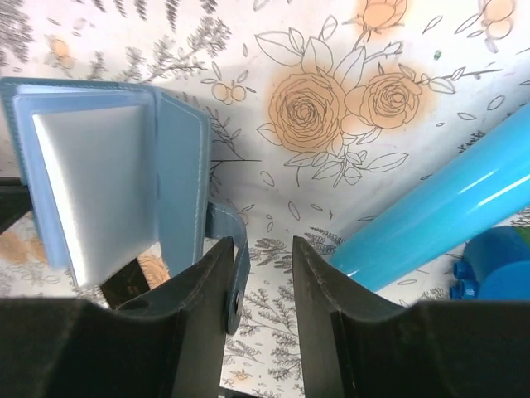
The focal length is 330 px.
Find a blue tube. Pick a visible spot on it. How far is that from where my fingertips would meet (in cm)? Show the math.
Where the fingertips would meet: at (262, 245), depth ≈ 14.9 cm
Blue tube: at (483, 186), depth ≈ 13.0 cm
Forward = object depth - fingertip depth = 13.0 - 14.9 = -1.9 cm
Right of the fingertips ≈ 9.0 cm
Down from the fingertips ≈ -2.6 cm
Straight-line distance = √(forward² + right² + down²) = √((-1.9)² + 9.0² + (-2.6)²) = 9.6 cm
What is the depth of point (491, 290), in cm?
14.5
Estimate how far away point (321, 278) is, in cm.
9.5
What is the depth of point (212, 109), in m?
0.182
